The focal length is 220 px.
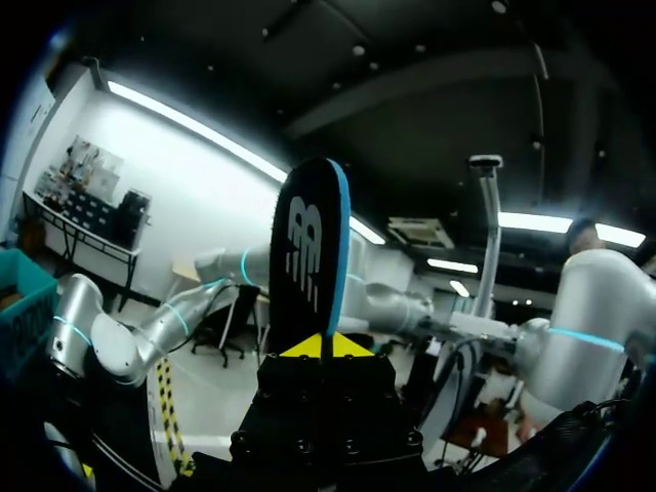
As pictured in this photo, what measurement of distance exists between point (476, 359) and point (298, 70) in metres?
2.876

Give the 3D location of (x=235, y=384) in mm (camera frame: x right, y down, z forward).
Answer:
(-889, 1245, 1612)

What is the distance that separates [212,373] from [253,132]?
3.010m

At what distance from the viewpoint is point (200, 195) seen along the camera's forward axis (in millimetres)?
2516

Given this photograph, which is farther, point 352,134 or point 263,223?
point 263,223

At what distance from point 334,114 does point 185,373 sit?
2976mm

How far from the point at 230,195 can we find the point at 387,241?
3091 millimetres

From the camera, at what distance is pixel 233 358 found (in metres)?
2.106

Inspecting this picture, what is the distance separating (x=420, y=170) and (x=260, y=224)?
254.6cm

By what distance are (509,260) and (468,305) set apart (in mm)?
2327

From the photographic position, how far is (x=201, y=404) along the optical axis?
111.5cm

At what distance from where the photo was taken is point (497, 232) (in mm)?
542

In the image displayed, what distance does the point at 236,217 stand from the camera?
9.598ft

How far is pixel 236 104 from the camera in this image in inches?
91.27

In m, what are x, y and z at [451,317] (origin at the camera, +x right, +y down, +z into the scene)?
(0.344, 0.185, 0.526)

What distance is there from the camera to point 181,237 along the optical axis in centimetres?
239.5

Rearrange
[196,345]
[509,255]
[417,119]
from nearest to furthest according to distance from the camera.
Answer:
[196,345] < [417,119] < [509,255]

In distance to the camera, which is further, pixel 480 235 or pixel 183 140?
pixel 480 235

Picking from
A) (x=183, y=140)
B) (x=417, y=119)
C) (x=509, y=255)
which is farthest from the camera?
(x=509, y=255)

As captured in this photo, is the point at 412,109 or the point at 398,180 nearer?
the point at 412,109

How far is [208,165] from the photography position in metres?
2.549

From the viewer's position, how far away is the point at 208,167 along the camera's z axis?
255.0 centimetres

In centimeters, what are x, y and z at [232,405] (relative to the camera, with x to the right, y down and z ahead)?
(-79.0, 123.7, 129.2)
